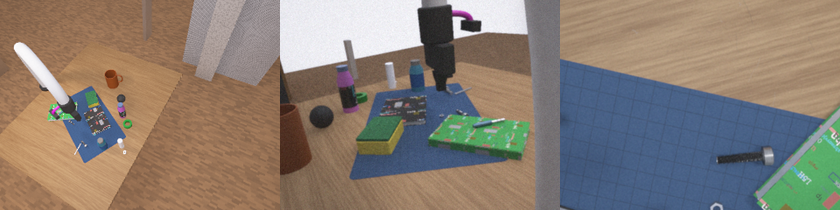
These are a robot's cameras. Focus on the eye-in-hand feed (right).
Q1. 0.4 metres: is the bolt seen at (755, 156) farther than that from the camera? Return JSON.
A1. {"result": false}

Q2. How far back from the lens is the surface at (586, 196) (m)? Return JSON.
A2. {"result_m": 0.194}

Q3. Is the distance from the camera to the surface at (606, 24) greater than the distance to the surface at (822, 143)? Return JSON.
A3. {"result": true}

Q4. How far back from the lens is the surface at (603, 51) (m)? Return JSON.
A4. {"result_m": 0.193}

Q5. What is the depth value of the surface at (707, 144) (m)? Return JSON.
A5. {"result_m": 0.188}

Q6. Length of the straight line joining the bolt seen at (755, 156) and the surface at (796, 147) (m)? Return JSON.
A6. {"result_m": 0.037}

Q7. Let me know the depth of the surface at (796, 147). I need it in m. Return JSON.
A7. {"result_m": 0.184}

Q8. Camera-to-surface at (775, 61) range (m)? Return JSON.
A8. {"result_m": 0.185}

